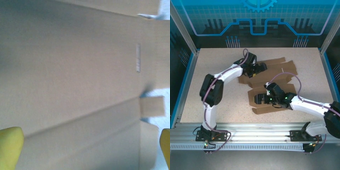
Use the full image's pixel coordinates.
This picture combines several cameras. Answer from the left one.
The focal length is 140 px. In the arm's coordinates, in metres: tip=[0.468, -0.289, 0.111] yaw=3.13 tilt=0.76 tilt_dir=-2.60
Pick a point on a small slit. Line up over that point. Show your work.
Small slit: at (138, 57)
Spot straight below the gripper: (41, 106)
Error right in the image ≈ 0.195 m
Error up in the image ≈ 0.069 m
Image right, in the arm's axes = (cos(yaw), sin(yaw)) = (cos(3.13), sin(3.13)) = (-1.000, 0.012)
Image up, in the arm's axes = (-sin(yaw), cos(yaw)) = (-0.012, -1.000)
Move = error right × image right + error up × image up = 0.195 × (-1.000, 0.012) + 0.069 × (-0.012, -1.000) = (-0.196, -0.067) m
New position = tip + move = (0.468, -0.289) + (-0.196, -0.067) = (0.272, -0.356) m
Length of the move = √((-0.196)² + (-0.067)²) = 0.207 m
Lined up already (within 0.02 m)? 0.207 ≥ 0.02, so no
